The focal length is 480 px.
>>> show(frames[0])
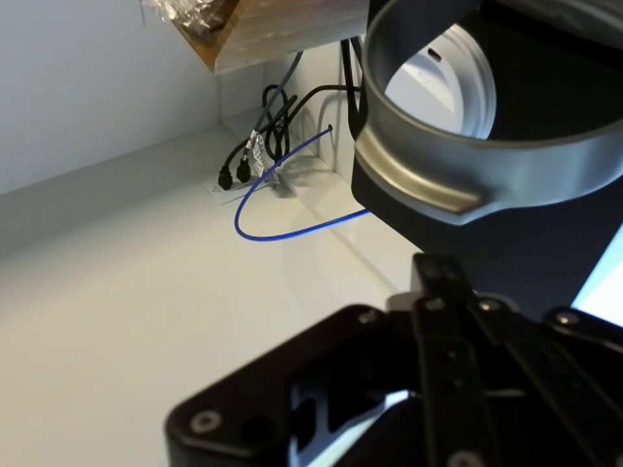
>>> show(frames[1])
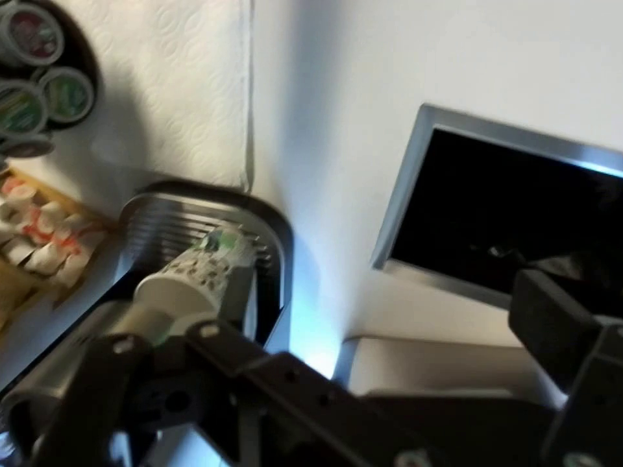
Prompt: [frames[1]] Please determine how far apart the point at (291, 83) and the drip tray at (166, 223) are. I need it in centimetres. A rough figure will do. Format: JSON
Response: {"estimate_cm": 21}

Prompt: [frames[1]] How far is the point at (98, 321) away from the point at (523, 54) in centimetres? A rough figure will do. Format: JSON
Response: {"estimate_cm": 38}

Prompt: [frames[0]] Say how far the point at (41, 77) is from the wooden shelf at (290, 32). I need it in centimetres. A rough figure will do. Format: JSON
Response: {"estimate_cm": 59}

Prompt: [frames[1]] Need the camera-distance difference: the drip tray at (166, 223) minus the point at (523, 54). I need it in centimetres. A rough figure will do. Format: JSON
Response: {"estimate_cm": 15}

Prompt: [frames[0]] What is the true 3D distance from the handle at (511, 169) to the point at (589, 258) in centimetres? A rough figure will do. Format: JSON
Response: {"estimate_cm": 15}

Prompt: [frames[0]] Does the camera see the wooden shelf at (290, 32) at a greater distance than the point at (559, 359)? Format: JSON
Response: {"estimate": true}

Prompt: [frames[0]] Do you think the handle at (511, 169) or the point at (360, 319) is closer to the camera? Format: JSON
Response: {"estimate": "point at (360, 319)"}

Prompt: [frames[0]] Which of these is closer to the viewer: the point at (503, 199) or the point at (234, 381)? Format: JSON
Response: {"estimate": "point at (234, 381)"}

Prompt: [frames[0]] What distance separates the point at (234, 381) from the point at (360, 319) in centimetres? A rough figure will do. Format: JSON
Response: {"estimate_cm": 3}

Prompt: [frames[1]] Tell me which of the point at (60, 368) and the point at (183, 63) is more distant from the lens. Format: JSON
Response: {"estimate": "point at (183, 63)"}

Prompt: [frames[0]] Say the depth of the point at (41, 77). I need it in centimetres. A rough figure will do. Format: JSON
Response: {"estimate_cm": 79}

